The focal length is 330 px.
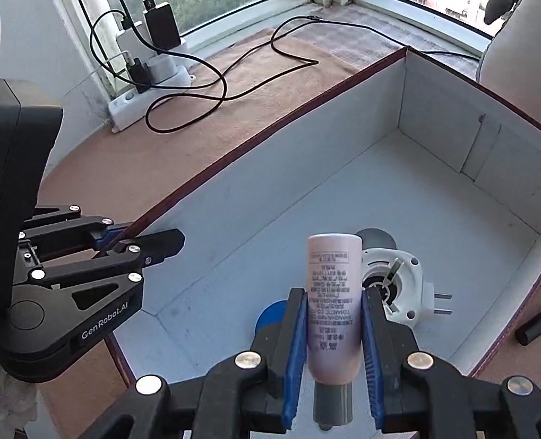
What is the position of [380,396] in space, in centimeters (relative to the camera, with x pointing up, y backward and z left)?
(-4.4, -6.8, -2.5)

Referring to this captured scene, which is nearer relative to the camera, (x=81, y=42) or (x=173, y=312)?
(x=173, y=312)

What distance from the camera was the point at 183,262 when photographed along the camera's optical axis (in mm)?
248

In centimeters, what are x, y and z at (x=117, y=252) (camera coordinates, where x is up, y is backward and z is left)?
(-1.9, -17.5, 9.0)

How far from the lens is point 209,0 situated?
1.519 ft

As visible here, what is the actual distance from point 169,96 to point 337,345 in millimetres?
404

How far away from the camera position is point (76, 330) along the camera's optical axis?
4.39 inches

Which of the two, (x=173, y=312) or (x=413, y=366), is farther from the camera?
(x=173, y=312)

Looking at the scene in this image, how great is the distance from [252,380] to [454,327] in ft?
0.661

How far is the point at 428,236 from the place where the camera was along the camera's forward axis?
0.834ft

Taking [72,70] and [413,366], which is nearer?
[413,366]

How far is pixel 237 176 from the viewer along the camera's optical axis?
22.2 cm

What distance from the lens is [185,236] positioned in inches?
9.00

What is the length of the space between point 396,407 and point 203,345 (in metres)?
0.211

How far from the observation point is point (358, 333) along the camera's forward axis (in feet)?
0.351

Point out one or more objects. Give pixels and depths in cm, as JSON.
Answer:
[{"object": "tube", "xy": [334, 302], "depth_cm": 10.7}]

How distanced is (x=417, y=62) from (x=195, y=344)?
30.0 centimetres

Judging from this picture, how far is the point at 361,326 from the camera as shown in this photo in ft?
0.349
